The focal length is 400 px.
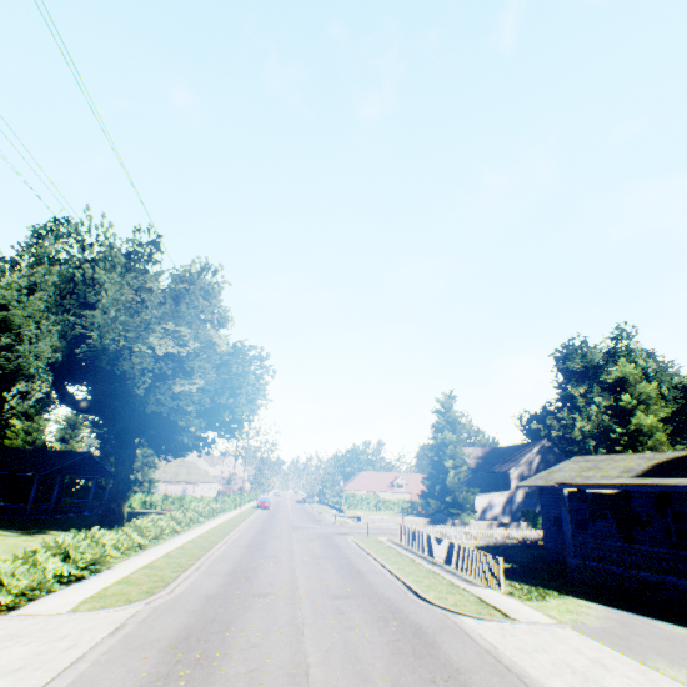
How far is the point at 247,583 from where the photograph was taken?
47.9ft

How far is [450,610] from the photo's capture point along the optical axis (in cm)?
1238

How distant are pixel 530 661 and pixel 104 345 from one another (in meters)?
22.1

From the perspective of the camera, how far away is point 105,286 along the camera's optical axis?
84.6ft

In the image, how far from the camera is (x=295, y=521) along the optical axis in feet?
136

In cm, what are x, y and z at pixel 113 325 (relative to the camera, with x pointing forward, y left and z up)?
(2136, 1234, 87)

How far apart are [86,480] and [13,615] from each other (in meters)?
47.9

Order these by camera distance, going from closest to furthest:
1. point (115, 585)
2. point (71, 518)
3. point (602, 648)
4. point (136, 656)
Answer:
point (136, 656) < point (602, 648) < point (115, 585) < point (71, 518)

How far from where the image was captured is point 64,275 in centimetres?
2514

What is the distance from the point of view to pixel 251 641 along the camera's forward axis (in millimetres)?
9165

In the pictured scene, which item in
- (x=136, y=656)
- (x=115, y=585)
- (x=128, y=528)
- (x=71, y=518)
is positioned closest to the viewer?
(x=136, y=656)

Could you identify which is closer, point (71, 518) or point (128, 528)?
point (128, 528)

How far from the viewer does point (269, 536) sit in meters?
28.5

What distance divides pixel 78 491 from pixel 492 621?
52.7 meters

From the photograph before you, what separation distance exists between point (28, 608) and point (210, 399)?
20013 millimetres

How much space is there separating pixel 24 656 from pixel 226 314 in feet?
115

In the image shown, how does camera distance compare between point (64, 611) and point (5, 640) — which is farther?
point (64, 611)

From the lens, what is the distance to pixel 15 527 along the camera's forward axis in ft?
86.5

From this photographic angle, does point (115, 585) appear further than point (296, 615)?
Yes

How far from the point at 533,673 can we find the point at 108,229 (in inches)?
1190

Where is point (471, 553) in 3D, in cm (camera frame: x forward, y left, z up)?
(1790, -588, -977)

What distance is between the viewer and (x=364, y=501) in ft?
237

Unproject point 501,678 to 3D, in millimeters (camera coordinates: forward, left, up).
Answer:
(7887, -3264, -6970)
